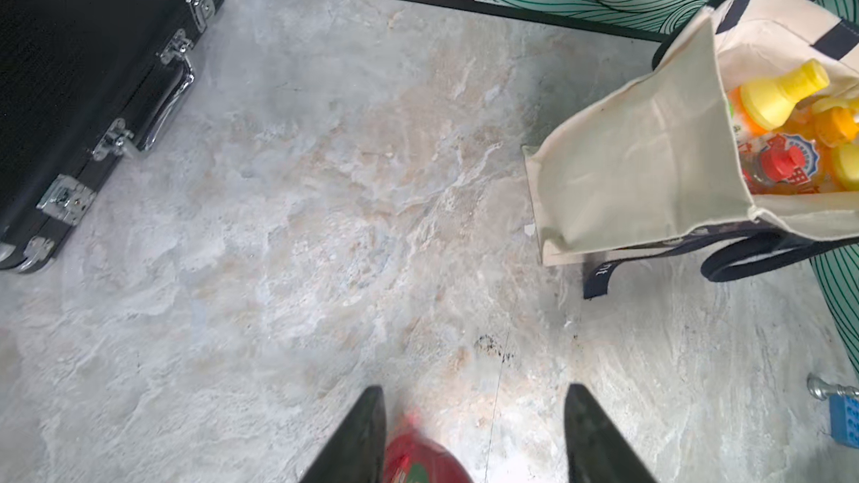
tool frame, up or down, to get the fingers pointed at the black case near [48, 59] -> Shift up.
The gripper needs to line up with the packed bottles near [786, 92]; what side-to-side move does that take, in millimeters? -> Roughly 302 mm to the right.
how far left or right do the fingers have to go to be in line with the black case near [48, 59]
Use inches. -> Approximately 12.6 in to the left.
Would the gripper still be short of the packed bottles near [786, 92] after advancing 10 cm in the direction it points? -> yes
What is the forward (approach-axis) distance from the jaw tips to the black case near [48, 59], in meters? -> 0.222 m forward.
